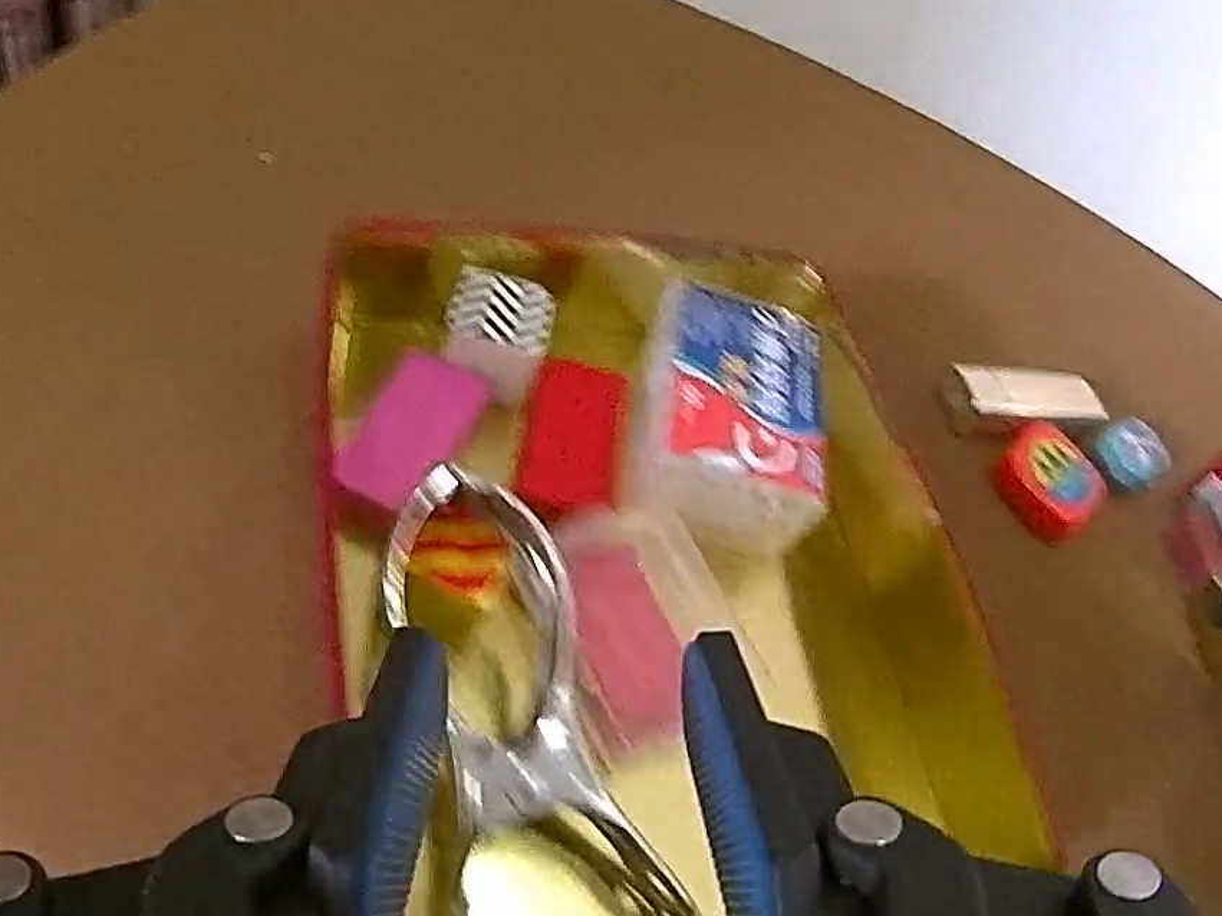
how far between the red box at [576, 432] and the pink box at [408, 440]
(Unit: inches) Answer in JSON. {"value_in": 2.1}
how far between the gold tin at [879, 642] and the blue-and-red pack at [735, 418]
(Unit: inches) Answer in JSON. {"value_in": 3.4}
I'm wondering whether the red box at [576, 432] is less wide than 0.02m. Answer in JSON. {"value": false}
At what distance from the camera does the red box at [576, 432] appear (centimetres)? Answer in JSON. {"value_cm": 27.5}
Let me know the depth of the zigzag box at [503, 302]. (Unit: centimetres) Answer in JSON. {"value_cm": 28.5}
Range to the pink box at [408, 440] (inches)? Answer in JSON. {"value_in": 10.2}
